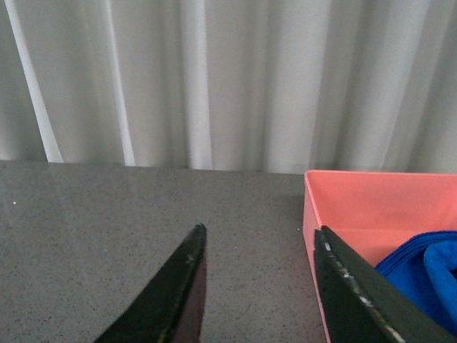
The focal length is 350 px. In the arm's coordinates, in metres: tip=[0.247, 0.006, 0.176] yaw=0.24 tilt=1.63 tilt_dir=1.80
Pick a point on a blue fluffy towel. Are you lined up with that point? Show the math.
Blue fluffy towel: at (452, 279)
Where the gripper would land if lowered straight down: below the image
Offset right in the image ≈ 0.236 m
Offset up in the image ≈ 0.194 m
Image right, in the arm's axes = (cos(yaw), sin(yaw)) = (cos(0.24), sin(0.24)) = (0.971, 0.238)
Image up, in the arm's axes = (-sin(yaw), cos(yaw)) = (-0.238, 0.971)
Move = offset right × image right + offset up × image up = 0.236 × (0.971, 0.238) + 0.194 × (-0.238, 0.971) = (0.183, 0.245) m
Goal = tip + move = (0.247, 0.006) + (0.183, 0.245) = (0.430, 0.251) m
Length of the move = √(0.183² + 0.245²) = 0.306 m
Lined up (within 0.02 m)? 0.306 ≥ 0.02, so no
